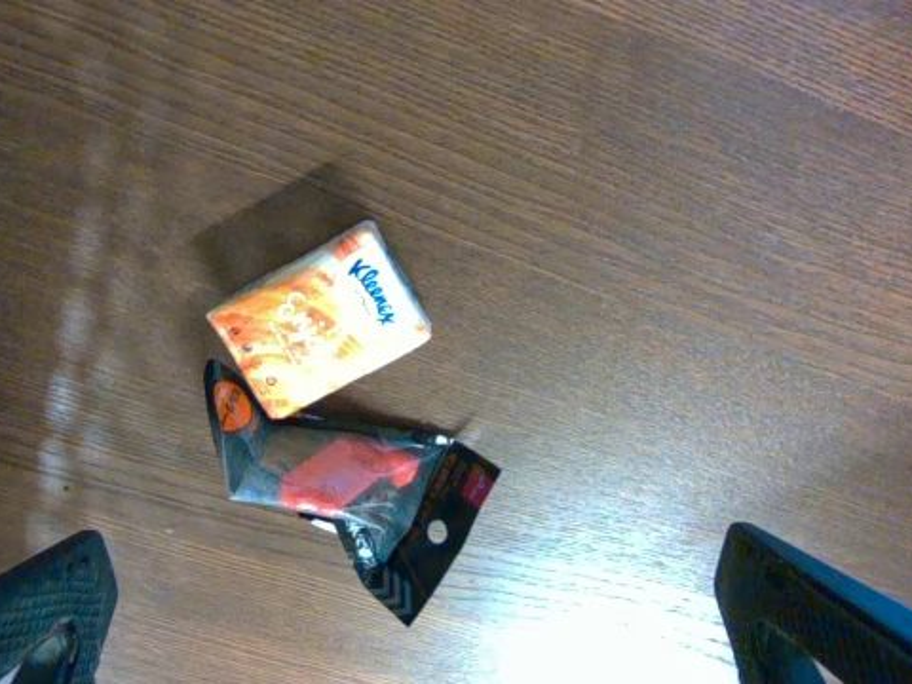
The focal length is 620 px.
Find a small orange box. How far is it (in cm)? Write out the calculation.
Location: (327, 320)
Endpoints: (241, 369), (403, 277)
Size in pixels = √((403 − 241)² + (369 − 277)²) = 186 px
Actual size ≈ 7.5 cm
Depth = focal length × actual size ÷ size in pixels = 620 × 7.5 ÷ 186 = 25.0 cm
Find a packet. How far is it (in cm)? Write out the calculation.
Location: (394, 483)
Endpoints: (205, 386), (459, 550)
Size in pixels = √((459 − 205)² + (550 − 386)²) = 302 px
Actual size ≈ 12.9 cm
Depth = focal length × actual size ÷ size in pixels = 620 × 12.9 ÷ 302 = 26.5 cm
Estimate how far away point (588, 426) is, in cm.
28.9
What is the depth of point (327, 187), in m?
0.259
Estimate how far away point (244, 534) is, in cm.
29.9
